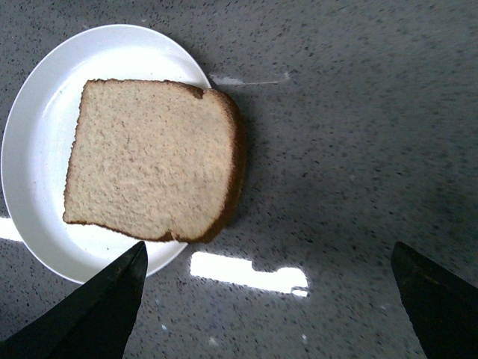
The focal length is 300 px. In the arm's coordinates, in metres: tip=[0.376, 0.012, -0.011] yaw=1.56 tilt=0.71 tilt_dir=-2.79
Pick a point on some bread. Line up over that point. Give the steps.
Bread: at (157, 164)
Spot straight below the gripper: (292, 237)
Offset right in the image ~ -0.080 m
Offset up in the image ~ 0.043 m
Image right, in the arm's axes = (cos(yaw), sin(yaw)) = (cos(1.56), sin(1.56)) = (0.011, 1.000)
Image up, in the arm's axes = (-sin(yaw), cos(yaw)) = (-1.000, 0.011)
Move = offset right * image right + offset up * image up = -0.080 * (0.011, 1.000) + 0.043 * (-1.000, 0.011) = (-0.044, -0.080) m
New position = tip + move = (0.376, 0.012) + (-0.044, -0.080) = (0.332, -0.068) m
Length of the move = sqrt((-0.044)**2 + (-0.080)**2) = 0.091 m
Lined up before moving (within 0.02 m)? 0.091 >= 0.02, so no
